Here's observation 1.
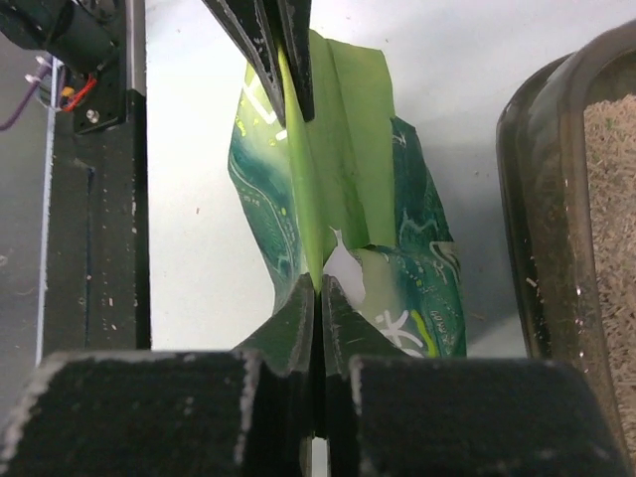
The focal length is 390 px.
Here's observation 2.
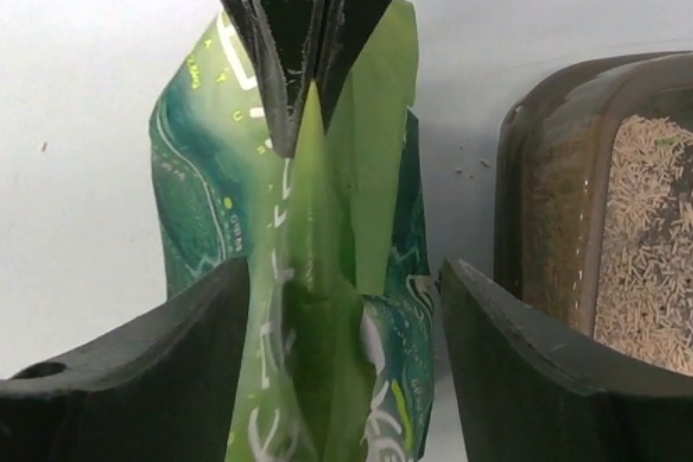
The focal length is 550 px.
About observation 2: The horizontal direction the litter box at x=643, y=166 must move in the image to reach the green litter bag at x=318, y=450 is left.
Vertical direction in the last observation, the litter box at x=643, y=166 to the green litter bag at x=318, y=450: down.
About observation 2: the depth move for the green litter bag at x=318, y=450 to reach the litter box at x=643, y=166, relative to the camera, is farther
